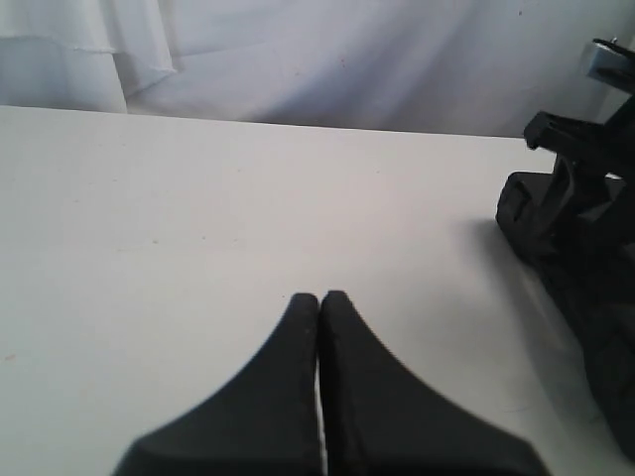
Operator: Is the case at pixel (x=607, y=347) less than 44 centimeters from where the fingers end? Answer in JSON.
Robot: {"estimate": true}
